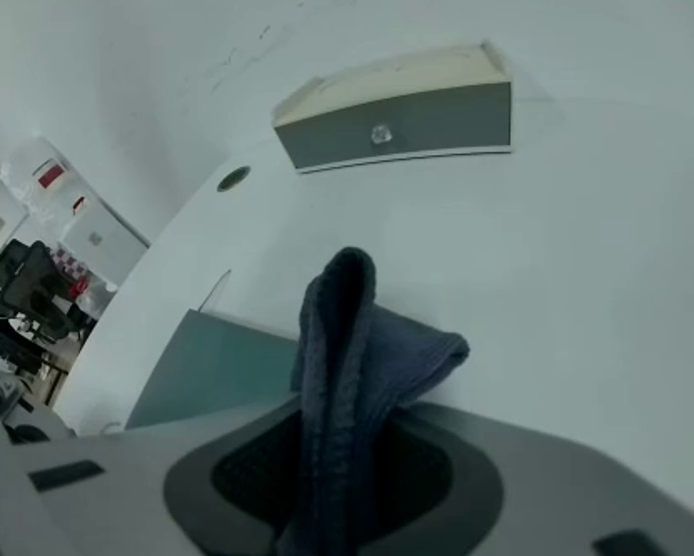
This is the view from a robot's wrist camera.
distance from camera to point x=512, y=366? 10 centimeters or so.
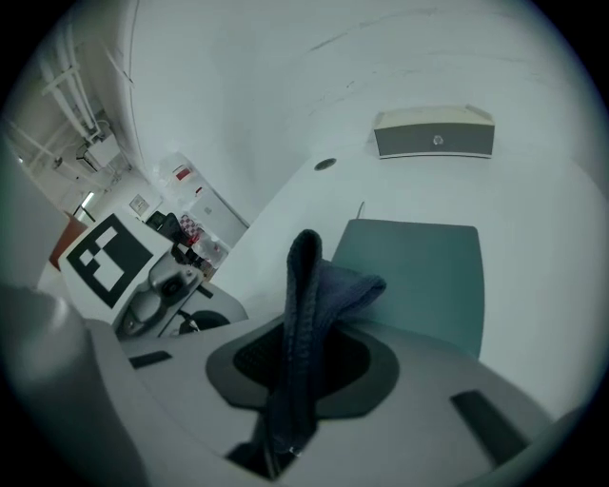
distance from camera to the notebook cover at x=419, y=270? 10 centimeters or so.
